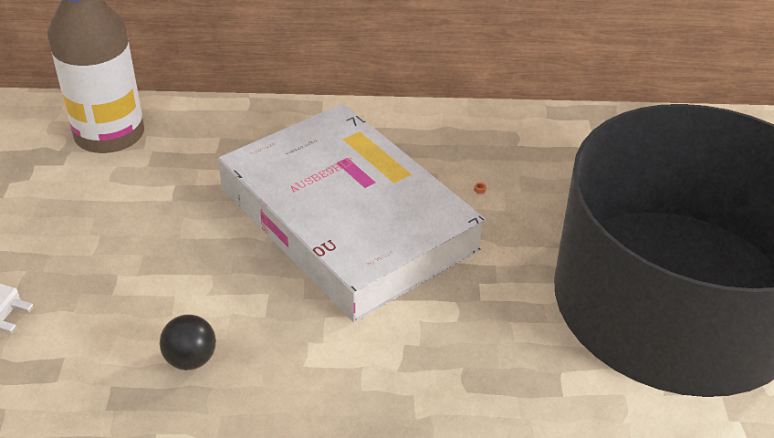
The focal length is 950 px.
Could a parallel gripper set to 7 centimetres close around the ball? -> yes
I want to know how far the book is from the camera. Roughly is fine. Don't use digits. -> seventy-seven centimetres
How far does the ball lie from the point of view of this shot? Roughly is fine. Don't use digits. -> sixty-six centimetres
